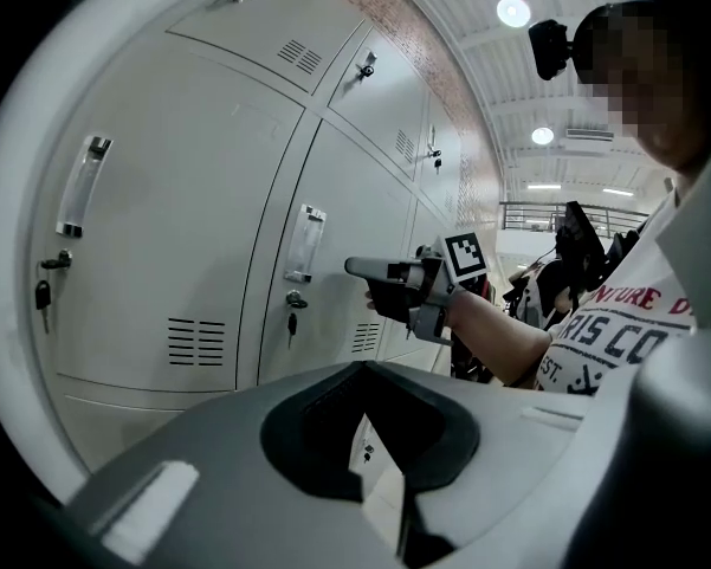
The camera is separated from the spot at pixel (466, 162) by 74.5 inches.
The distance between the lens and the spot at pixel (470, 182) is 80.1 inches.
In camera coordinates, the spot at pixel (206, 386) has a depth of 6.9 inches.
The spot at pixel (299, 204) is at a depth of 8.9 inches.
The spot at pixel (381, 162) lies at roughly 12.4 inches from the camera.
